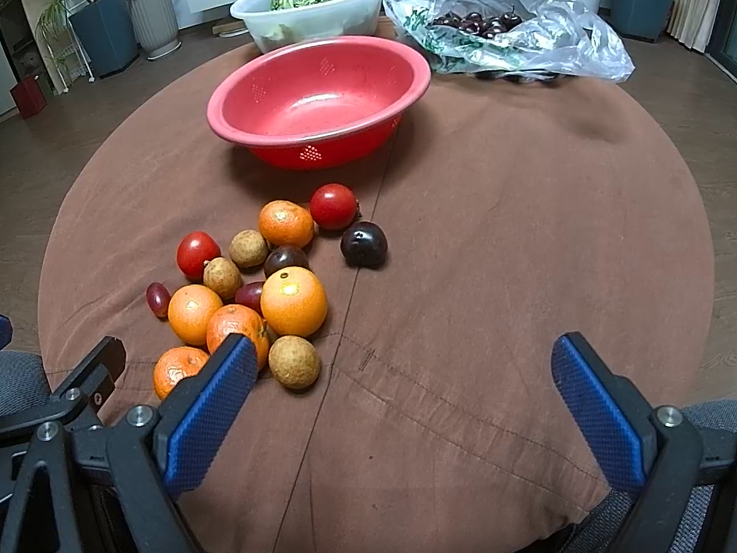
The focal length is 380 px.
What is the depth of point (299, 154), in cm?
27.0
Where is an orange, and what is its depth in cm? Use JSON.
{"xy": [293, 299], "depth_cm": 19.1}
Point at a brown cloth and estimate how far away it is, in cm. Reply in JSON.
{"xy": [534, 212], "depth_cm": 26.7}
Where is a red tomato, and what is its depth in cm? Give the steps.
Pixel: (334, 206)
Edge pixels: (316, 222), (351, 191)
Size in pixels = sqrt((351 - 316)**2 + (222 - 191)**2) = 47 px
Real size ~ 3.1 cm
Distance from the camera = focal length * real size / size in pixels = 380 * 3.1 / 47 = 25.1 cm
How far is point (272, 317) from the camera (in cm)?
19.0
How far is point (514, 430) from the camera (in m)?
0.17
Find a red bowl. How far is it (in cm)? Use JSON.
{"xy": [310, 106], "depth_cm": 37.0}
